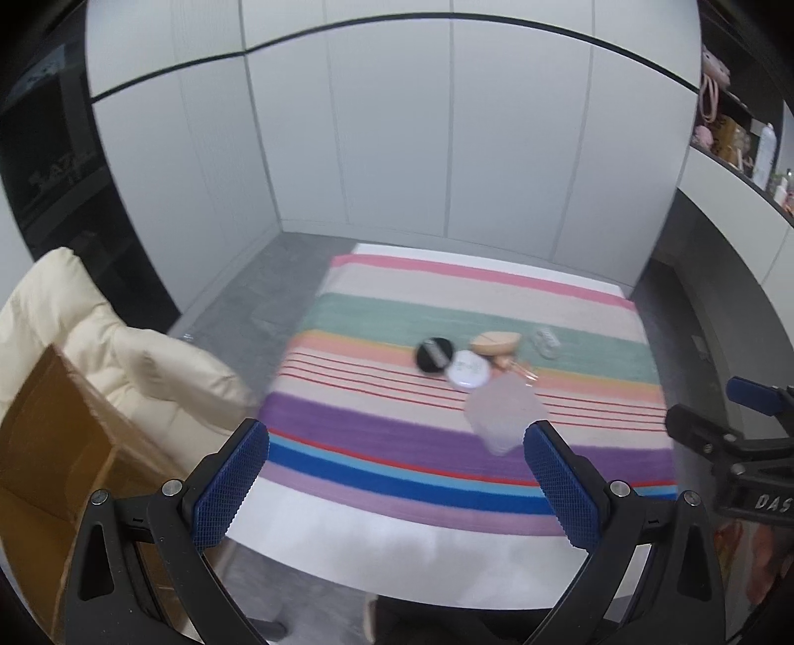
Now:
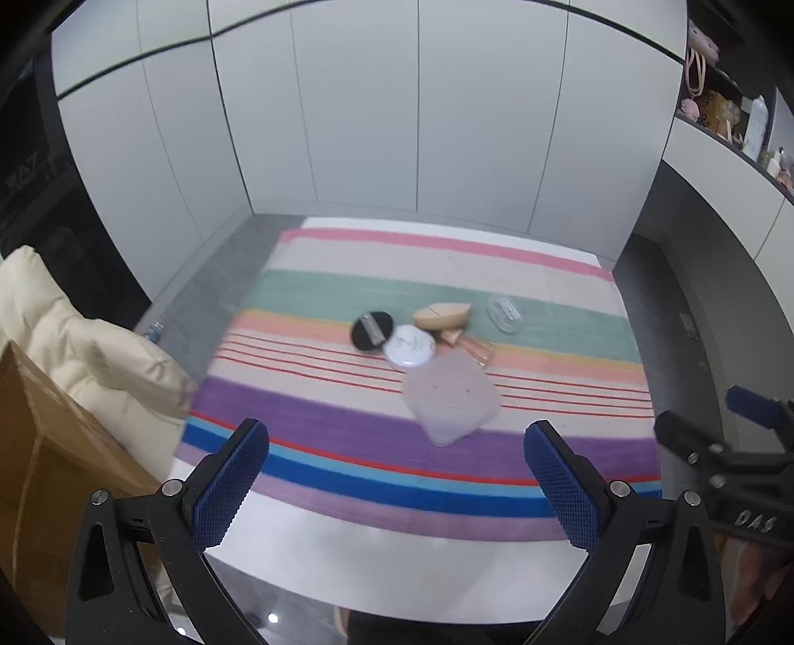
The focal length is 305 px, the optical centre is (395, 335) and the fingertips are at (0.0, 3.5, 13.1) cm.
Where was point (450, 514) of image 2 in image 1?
[505, 513]
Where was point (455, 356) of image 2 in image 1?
[508, 379]
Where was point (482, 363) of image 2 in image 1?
[530, 385]
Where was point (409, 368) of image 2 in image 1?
[469, 389]
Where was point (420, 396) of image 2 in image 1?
[480, 413]
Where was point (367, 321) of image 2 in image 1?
[430, 346]
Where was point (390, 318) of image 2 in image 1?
[450, 344]
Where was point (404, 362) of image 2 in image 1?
[464, 384]
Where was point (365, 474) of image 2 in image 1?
[433, 481]
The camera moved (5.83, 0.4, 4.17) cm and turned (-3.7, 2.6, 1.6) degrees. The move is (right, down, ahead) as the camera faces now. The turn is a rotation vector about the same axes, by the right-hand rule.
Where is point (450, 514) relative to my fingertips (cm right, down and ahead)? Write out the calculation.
In image 1: (505, 513)
Lens distortion: too large to triangulate
Depth ≈ 23.5 cm
Right of the camera ≈ 4.9 cm
Down from the camera ≈ 15.9 cm
Offset = (right, down, depth) − fingertips = (4.9, 15.9, 23.5) − (0.0, 3.5, 13.1) = (4.9, 12.4, 10.4) cm
Would the fingertips close on that exact spot? no
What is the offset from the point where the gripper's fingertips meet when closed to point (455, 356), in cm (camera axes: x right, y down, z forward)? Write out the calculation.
In image 1: (508, 379)
Lens distortion: too large to triangulate
Depth ≈ 30.8 cm
Right of the camera ≈ 6.2 cm
Down from the camera ≈ 2.2 cm
Offset = (right, down, depth) − fingertips = (6.2, 2.2, 30.8) − (0.0, 3.5, 13.1) = (6.2, -1.3, 17.7) cm
Would the fingertips close on that exact spot? no
